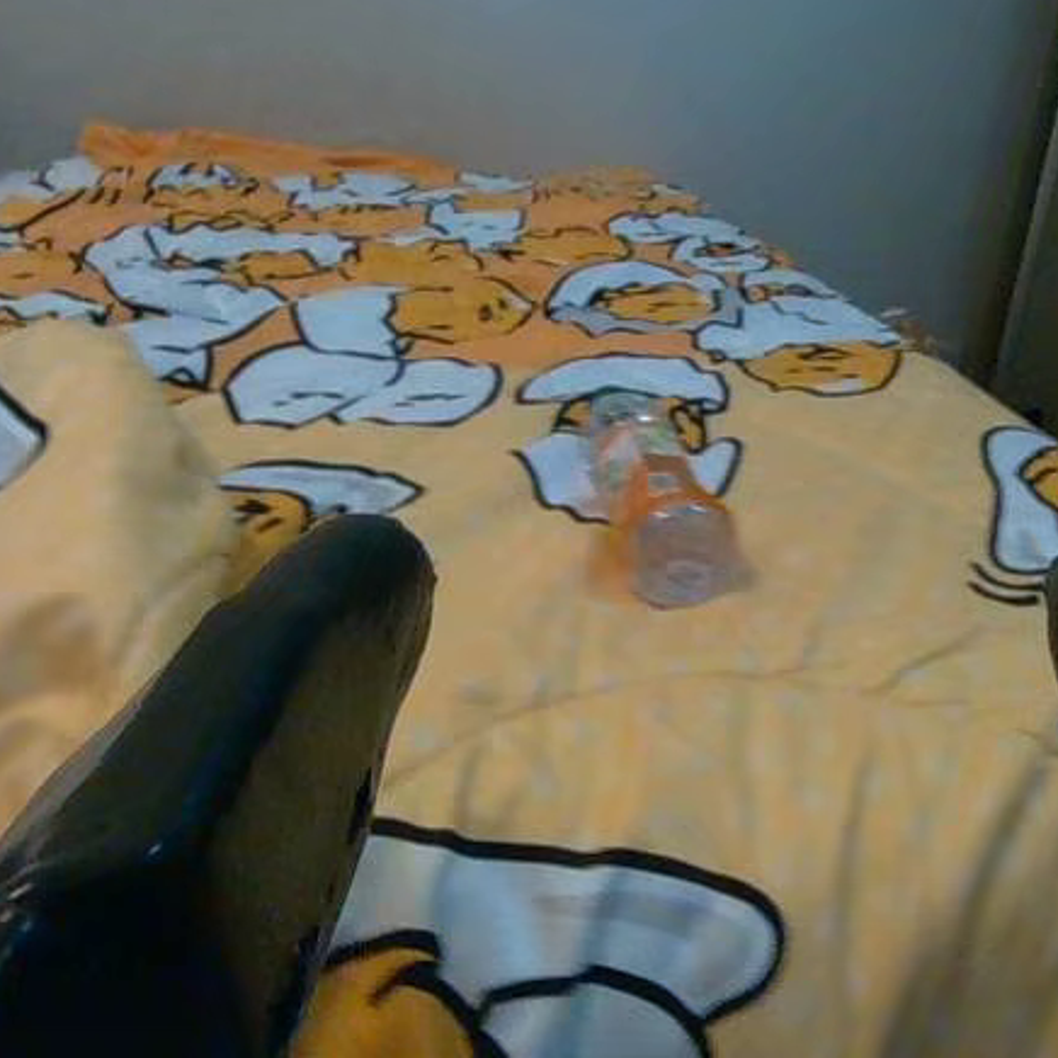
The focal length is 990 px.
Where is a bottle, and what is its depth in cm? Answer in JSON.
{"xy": [673, 525], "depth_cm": 42.7}
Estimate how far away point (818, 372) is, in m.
0.698
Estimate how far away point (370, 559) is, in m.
0.090
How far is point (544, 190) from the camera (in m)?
1.219
